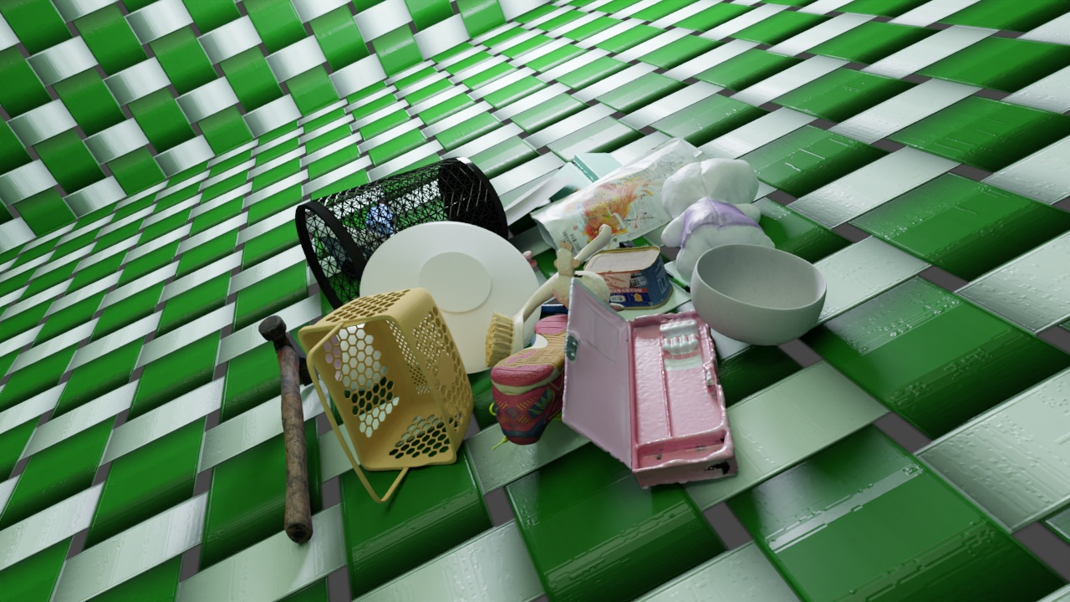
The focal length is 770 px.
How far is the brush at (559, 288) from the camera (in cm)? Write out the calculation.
Edge pixels: (609, 226), (486, 366)
True size across the line of sight ≈ 23.2 cm
Apparent size = √((609 - 486)² + (366 - 226)²) = 186 px
Depth = focal length · true size / apparent size = 770 · 23.2 / 186 = 96.0 cm
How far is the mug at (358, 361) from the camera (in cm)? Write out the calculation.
Edge pixels: (339, 330), (369, 389)
True size across the line of sight ≈ 8.7 cm
Apparent size = √((369 - 339)² + (389 - 330)²) = 66 px
Depth = focal length · true size / apparent size = 770 · 8.7 / 66 = 101.5 cm
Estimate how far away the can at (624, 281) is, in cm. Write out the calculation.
Edge pixels: (585, 269), (665, 269)
True size across the line of sight ≈ 9.9 cm
Apparent size = 665 - 585 = 80 px
Depth = focal length · true size / apparent size = 770 · 9.9 / 80 = 95.3 cm
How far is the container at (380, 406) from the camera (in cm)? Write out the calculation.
Edge pixels: (359, 296), (443, 465)
True size across the line of sight ≈ 19.7 cm
Apparent size = √((443 - 359)² + (465 - 296)²) = 189 px
Depth = focal length · true size / apparent size = 770 · 19.7 / 189 = 80.3 cm
